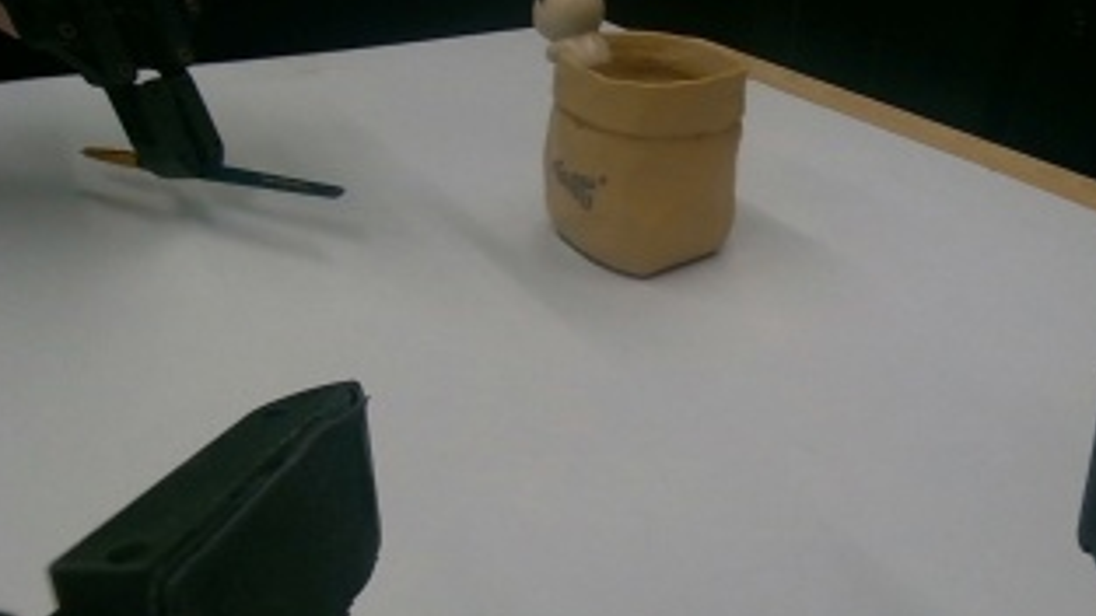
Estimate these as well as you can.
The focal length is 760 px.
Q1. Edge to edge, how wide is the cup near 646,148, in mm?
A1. Roughly 74 mm.

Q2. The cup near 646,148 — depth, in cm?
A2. Roughly 27.6 cm.

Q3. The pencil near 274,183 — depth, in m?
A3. Roughly 0.332 m.

